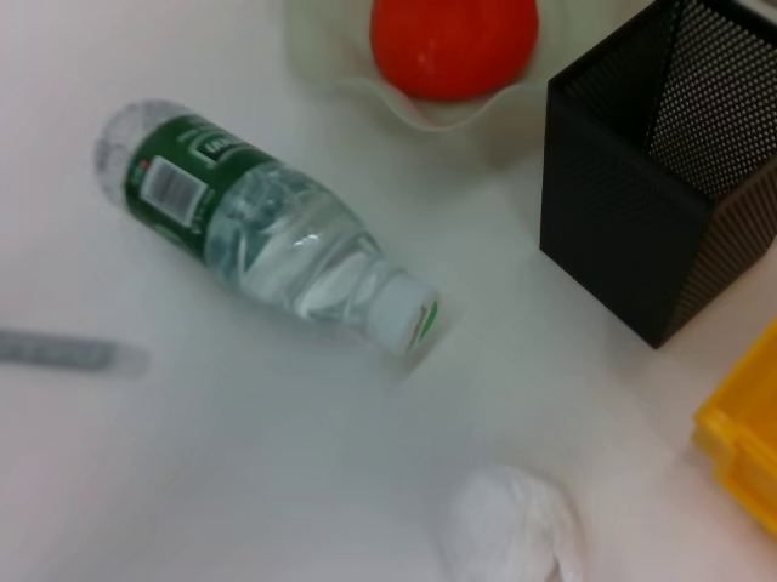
Query: Would the bottle make it through a 0.1 m-wide passage? Write 1 for yes and 0 for no.
Result: 1
